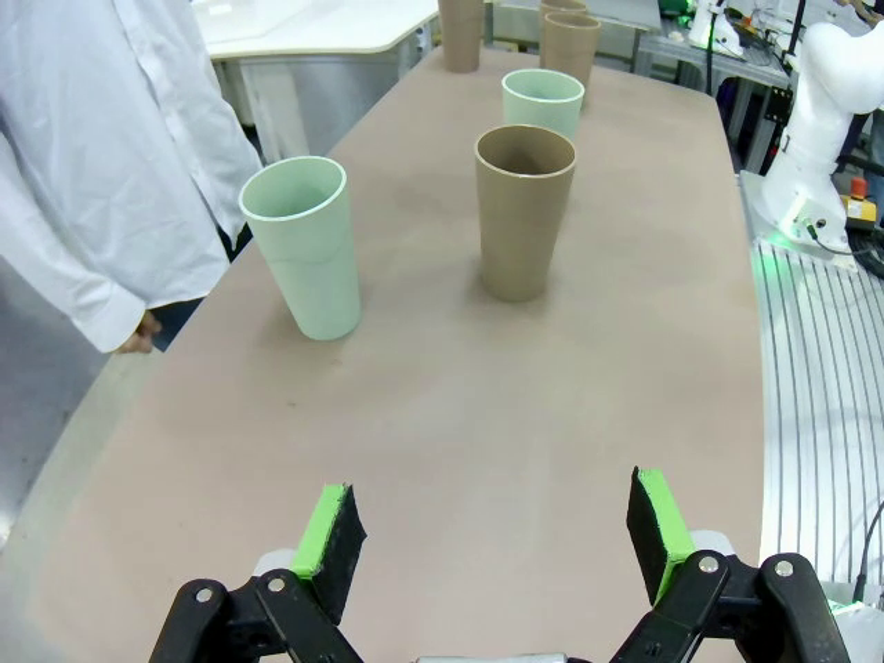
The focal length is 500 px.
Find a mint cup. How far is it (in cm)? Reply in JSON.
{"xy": [304, 246], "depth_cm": 37.8}
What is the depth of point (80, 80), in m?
0.413
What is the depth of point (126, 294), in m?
0.598
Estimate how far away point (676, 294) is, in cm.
51.0
